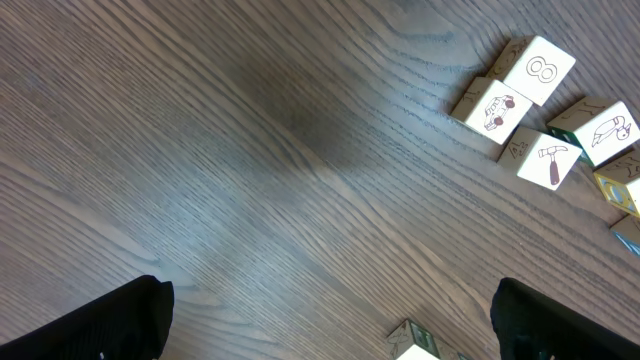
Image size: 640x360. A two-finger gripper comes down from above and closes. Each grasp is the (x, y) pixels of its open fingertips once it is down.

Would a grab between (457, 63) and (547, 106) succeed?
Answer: Yes

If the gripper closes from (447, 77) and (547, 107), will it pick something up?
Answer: Yes

